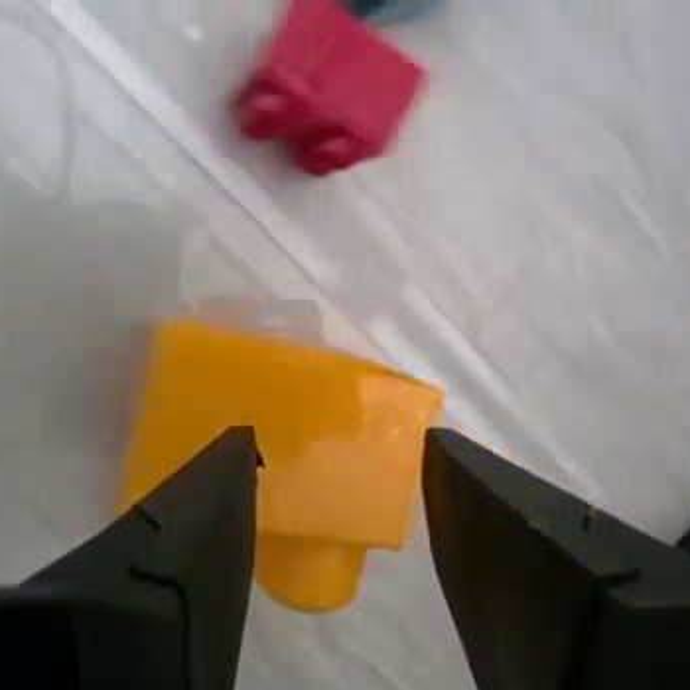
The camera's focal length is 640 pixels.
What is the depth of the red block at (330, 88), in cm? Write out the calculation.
True span: about 3.2 cm
Edge pixels: (264, 49), (400, 129)
Apparent span = sqrt((400 - 264)^2 + (129 - 49)^2) = 158 px
Distance = focal length * true span / apparent span = 640 * 3.2 / 158 = 13.0 cm
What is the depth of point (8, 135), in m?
0.146
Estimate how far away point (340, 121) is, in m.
0.130
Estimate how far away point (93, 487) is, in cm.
15.9
